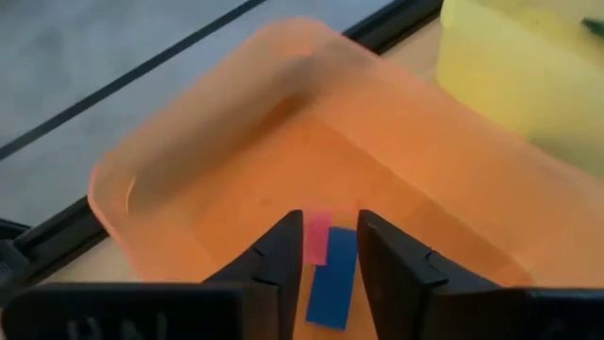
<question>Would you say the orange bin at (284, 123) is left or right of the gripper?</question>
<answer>left</answer>
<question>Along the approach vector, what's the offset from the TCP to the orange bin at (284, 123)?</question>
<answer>4 in</answer>
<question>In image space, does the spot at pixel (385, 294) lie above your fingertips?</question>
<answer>no</answer>
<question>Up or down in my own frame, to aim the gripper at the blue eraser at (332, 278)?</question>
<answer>down</answer>
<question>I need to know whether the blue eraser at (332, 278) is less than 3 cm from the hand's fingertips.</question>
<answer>no</answer>
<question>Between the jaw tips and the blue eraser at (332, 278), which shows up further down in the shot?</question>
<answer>the blue eraser at (332, 278)</answer>
